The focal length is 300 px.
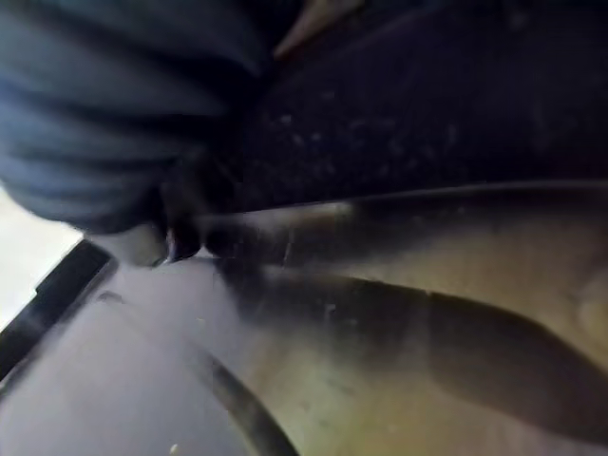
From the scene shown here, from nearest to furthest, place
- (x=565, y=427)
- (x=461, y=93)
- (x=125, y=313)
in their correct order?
(x=565, y=427)
(x=461, y=93)
(x=125, y=313)

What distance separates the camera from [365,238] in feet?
0.275

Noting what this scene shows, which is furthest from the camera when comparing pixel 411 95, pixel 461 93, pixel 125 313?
pixel 125 313

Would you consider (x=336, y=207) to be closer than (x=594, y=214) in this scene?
No

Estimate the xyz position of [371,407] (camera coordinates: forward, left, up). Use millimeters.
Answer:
(63, -17, -34)

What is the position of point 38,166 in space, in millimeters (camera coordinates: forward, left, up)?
(65, 54, 16)

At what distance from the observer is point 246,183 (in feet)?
0.363

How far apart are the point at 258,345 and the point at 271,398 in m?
0.016

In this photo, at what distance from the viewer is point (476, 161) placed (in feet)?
0.212

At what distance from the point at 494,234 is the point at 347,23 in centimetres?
5.9

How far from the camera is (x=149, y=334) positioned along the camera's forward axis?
0.379ft

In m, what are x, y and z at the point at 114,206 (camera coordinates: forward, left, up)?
(0.091, 0.053, 0.011)

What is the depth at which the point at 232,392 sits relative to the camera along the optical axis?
83 millimetres

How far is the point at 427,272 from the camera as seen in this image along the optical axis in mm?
68

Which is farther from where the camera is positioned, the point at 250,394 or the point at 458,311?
the point at 250,394

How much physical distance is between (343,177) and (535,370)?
0.062 metres

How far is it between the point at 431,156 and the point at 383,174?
1.3 centimetres

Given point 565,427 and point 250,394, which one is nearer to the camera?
point 565,427

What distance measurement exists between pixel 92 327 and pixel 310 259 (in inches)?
5.00

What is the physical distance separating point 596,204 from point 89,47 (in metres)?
0.084

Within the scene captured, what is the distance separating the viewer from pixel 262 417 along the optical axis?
0.075 meters

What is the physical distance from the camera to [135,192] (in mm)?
88

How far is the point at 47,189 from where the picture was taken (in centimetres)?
7.3
